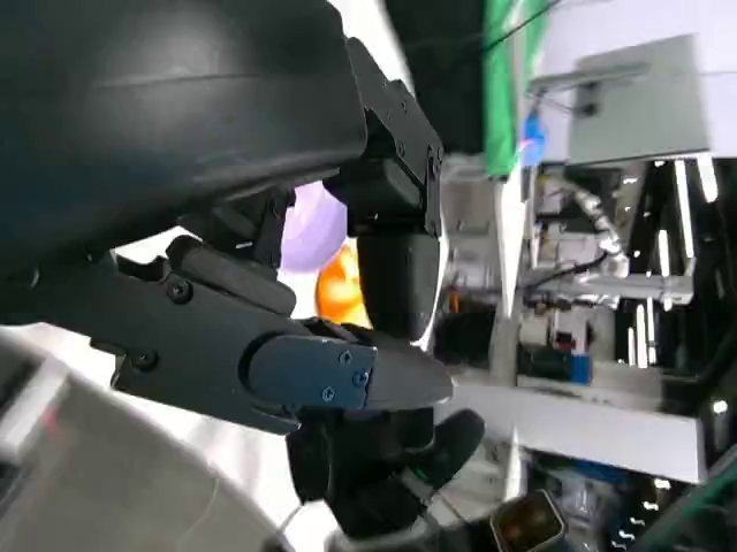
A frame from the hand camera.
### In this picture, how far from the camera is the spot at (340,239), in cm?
42.9 cm

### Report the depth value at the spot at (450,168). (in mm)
1139 mm

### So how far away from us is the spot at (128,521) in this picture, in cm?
102.2 cm

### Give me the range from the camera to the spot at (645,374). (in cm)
424.2 cm

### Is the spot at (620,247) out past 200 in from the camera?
No

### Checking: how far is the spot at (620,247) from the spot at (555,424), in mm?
1245 mm

